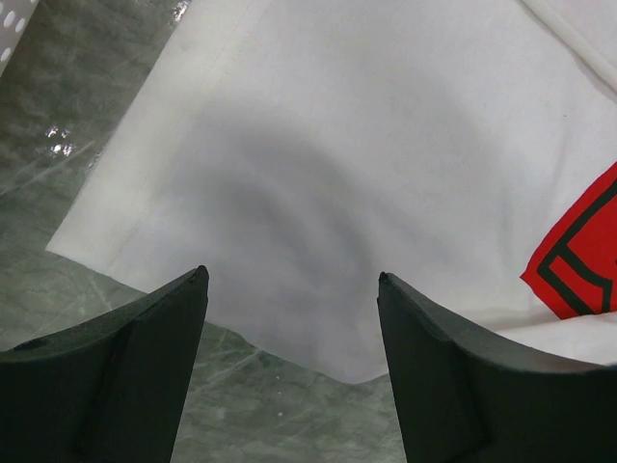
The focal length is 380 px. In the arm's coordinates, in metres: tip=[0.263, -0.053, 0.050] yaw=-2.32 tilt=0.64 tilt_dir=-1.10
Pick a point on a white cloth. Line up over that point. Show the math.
White cloth: pixel (305, 149)
Spot straight below the gripper: (275, 246)
Gap right in the picture: about 0.014 m
Gap up in the picture: about 0.048 m
Picture right, in the arm's axes = (cos(yaw), sin(yaw)) = (cos(-2.32), sin(-2.32)) = (-0.681, -0.732)
Picture up, in the arm's axes = (-sin(yaw), cos(yaw)) = (0.732, -0.681)
Move = gap right * picture right + gap up * picture up = 0.014 * (-0.681, -0.732) + 0.048 * (0.732, -0.681) = (0.026, -0.043) m
New position = tip + move = (0.263, -0.053) + (0.026, -0.043) = (0.289, -0.096) m
Length of the move = sqrt(0.026^2 + (-0.043)^2) = 0.050 m
Lined up before moving (within 0.02 m)? 0.050 >= 0.02, so no
